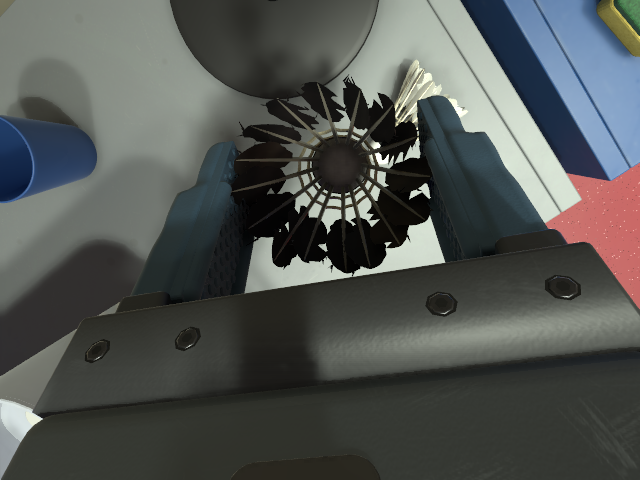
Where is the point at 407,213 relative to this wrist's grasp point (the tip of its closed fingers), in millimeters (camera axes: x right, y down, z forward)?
(27, 24, -13)

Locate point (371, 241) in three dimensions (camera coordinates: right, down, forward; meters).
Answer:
(0.020, 0.001, 0.148)

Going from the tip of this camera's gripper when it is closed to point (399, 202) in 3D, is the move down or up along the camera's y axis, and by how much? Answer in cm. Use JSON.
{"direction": "down", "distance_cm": 1.9}

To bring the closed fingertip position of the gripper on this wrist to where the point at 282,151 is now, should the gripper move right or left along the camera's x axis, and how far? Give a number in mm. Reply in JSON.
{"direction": "left", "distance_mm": 18}

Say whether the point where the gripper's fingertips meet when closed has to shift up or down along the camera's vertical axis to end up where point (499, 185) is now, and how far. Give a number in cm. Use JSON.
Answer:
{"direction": "down", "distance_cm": 2.0}

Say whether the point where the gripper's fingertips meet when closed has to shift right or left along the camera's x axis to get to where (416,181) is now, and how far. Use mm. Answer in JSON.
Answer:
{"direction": "right", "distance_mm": 29}

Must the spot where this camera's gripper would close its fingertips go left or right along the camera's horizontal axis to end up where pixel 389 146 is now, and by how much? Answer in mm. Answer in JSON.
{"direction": "right", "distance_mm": 22}

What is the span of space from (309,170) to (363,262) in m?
0.064

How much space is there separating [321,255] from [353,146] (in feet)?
0.211

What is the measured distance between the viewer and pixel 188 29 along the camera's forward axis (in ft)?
1.226

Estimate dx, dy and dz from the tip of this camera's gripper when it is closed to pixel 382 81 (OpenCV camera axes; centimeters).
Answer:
(5.8, -12.2, 23.2)

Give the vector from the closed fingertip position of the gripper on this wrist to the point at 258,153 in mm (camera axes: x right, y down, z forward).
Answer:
(-26, 3, -11)

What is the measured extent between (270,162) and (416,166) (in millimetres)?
55

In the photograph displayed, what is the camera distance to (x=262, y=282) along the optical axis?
446mm

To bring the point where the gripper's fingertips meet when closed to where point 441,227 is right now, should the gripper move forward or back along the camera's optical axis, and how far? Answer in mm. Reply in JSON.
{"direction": "back", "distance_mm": 30}

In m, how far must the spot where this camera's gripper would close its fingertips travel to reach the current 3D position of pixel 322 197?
0.266

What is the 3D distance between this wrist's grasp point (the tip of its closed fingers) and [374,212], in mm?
30

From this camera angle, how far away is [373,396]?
5.2 centimetres

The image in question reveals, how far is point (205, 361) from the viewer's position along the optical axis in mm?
64

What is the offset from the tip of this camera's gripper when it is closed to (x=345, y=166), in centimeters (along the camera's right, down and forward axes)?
(0.9, -0.3, 4.1)
